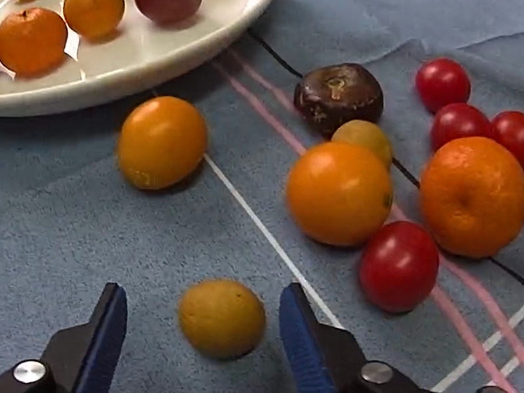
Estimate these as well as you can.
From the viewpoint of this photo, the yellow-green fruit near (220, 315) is 4.6 inches away.
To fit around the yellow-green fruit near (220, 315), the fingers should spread 1.0 inches.
